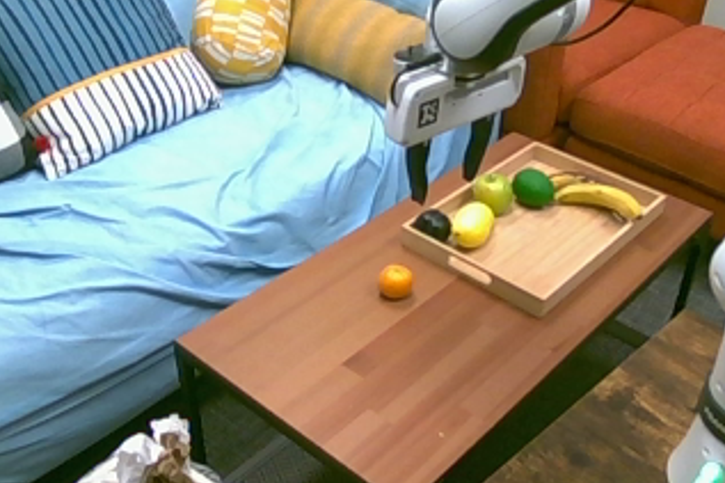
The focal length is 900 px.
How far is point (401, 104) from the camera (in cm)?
99.4
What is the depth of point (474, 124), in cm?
111.3
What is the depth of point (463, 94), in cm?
104.6
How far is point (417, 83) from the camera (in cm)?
98.7
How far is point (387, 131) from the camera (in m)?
1.02
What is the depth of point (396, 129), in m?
1.01
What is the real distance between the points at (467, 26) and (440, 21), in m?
0.03
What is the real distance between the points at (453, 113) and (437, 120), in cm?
2.6
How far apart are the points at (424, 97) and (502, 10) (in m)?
0.19
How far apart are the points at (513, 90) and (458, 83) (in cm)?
11.1
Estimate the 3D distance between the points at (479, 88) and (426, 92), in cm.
9.2
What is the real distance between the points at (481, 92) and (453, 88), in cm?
4.9
